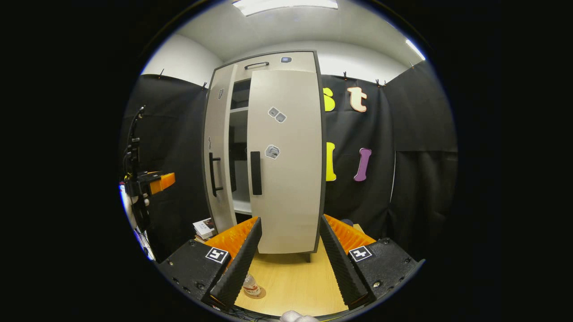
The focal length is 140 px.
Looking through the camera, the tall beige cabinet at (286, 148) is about 0.424 m away.
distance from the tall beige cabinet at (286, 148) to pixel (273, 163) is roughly 0.068 m
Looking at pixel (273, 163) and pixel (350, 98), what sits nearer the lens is pixel (273, 163).
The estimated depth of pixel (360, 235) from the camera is 0.094 m.
